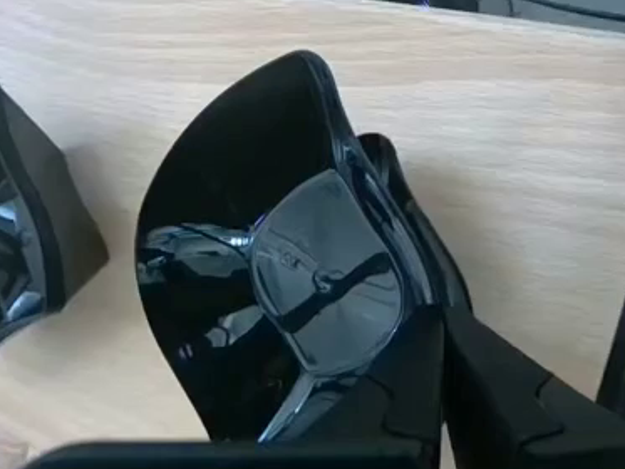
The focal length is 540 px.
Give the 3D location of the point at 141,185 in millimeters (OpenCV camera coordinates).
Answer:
(-68, -20, 231)

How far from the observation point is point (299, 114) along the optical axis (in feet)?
0.413

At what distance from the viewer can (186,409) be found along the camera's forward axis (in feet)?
0.719

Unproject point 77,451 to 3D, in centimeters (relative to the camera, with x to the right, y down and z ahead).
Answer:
(-1.5, 1.4, 3.7)

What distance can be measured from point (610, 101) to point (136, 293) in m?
0.191

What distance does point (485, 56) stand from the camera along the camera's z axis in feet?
0.515

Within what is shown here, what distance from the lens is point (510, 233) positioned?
0.507ft

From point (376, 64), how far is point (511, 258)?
0.077 meters

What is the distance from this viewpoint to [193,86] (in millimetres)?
217

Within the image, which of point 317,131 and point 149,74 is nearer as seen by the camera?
point 317,131

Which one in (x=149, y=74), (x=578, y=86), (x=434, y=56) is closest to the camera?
(x=578, y=86)

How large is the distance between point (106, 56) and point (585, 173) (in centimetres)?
19.8

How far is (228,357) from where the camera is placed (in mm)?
136

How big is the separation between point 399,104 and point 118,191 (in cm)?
12.8

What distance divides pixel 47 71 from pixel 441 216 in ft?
0.641

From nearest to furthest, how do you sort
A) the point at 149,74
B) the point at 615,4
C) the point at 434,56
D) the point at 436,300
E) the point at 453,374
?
the point at 453,374, the point at 436,300, the point at 434,56, the point at 149,74, the point at 615,4

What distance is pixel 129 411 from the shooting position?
23.5 cm

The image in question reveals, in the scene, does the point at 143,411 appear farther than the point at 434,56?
Yes

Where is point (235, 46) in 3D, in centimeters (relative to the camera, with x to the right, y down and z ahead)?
(-2.8, -7.0, 20.7)

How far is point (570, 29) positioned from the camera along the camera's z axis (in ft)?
0.476

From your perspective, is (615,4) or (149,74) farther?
(615,4)

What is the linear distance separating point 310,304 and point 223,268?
24 millimetres

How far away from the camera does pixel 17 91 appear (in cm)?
27.0
